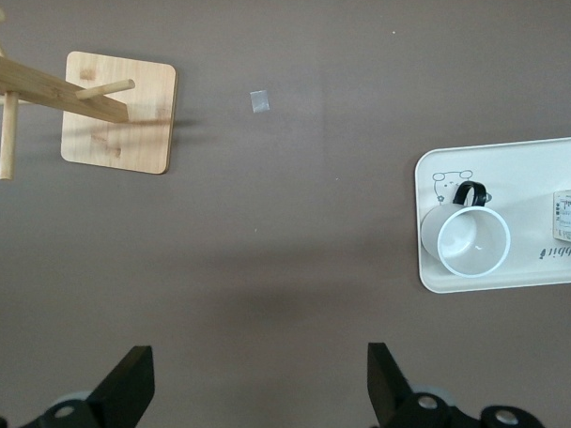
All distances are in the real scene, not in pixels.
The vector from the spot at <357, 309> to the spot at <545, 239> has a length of 30 cm.
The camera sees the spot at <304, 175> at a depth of 55 cm.
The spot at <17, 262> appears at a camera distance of 58 cm.
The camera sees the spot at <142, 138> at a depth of 54 cm.
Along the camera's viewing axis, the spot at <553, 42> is 52 cm out.
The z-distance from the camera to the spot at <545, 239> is 55 cm.
